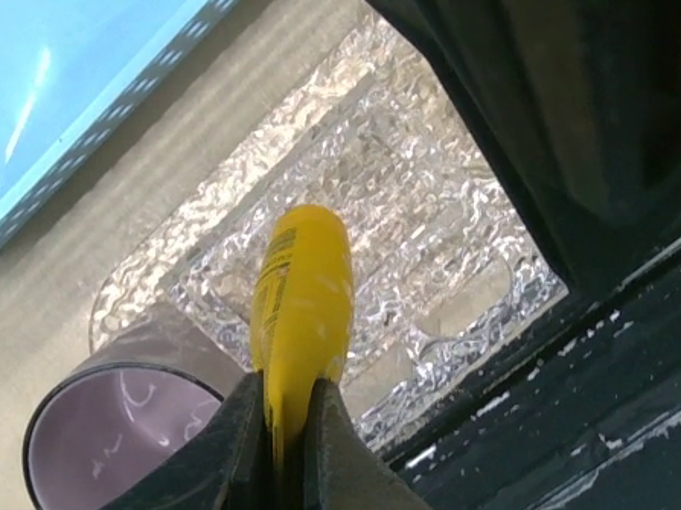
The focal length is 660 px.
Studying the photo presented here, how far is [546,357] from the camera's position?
12.48 inches

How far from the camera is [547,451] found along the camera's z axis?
1.068 ft

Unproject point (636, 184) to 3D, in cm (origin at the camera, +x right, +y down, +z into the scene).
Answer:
(3.2, -0.8, 7.2)

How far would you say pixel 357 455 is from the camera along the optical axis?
9.5 centimetres

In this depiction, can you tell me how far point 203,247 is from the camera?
0.220 m

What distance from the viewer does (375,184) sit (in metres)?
0.250

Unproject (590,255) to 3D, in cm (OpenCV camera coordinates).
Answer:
(3.4, 0.0, 9.0)

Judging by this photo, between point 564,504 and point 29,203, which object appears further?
point 564,504

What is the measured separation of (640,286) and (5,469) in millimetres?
333

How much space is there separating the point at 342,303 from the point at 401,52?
163mm

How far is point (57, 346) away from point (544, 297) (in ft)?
0.759

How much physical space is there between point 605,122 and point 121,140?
26.2 centimetres

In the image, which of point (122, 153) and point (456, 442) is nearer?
point (122, 153)

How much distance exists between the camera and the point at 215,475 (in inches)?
3.37

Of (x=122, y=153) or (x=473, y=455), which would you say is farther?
(x=473, y=455)

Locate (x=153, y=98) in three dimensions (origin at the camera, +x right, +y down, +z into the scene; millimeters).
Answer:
(-82, -69, 289)

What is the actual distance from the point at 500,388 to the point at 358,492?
0.256 metres

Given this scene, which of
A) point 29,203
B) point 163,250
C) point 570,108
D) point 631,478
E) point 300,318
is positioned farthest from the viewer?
point 631,478

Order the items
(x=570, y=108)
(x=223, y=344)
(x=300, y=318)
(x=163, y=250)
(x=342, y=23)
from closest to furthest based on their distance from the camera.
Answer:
(x=570, y=108)
(x=300, y=318)
(x=223, y=344)
(x=342, y=23)
(x=163, y=250)

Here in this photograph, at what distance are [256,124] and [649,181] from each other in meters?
0.237

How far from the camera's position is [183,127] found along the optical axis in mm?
293

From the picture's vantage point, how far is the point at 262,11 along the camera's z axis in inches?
11.05

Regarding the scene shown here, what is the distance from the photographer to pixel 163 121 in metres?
0.292
